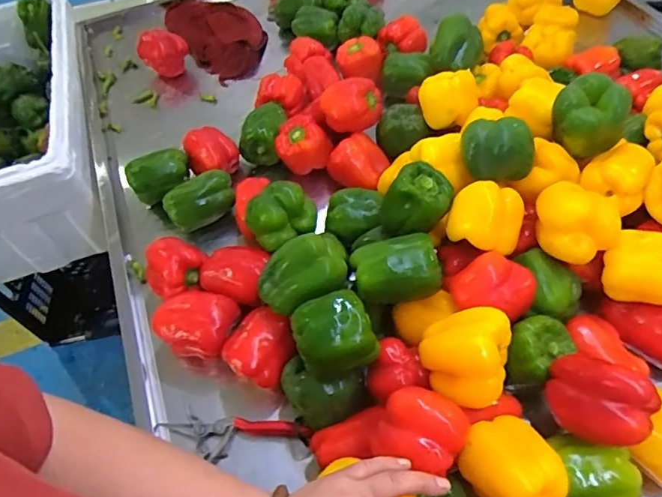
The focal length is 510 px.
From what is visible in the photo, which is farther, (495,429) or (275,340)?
(275,340)

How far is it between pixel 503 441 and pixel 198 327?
355 millimetres

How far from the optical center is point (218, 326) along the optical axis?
2.013 ft

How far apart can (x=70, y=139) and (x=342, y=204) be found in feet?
1.60

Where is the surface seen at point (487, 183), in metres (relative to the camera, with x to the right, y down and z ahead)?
(0.180, -0.075, 0.577)

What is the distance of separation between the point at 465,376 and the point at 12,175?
747mm

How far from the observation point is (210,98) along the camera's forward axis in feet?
3.14

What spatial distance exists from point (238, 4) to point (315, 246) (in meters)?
0.86

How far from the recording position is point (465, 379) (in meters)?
0.49

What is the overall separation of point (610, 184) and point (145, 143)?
2.531ft

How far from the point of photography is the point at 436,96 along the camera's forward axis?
0.71 metres

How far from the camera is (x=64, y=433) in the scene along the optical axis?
1.286 ft

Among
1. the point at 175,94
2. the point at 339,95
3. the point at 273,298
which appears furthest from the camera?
the point at 175,94

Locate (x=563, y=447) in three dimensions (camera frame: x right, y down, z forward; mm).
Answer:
(225, 192, 500)

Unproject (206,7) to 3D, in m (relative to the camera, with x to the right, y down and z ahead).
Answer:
(-0.269, -0.522, 1.091)

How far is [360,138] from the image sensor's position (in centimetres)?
76.3

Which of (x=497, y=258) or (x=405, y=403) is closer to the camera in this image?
(x=405, y=403)

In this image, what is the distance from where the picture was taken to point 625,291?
56.4 centimetres

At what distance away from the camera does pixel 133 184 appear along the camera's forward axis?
77.4 cm

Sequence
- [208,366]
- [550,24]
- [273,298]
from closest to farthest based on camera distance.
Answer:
[273,298], [208,366], [550,24]

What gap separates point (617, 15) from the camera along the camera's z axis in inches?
40.05

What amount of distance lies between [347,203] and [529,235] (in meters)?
0.23

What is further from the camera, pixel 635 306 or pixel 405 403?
pixel 635 306
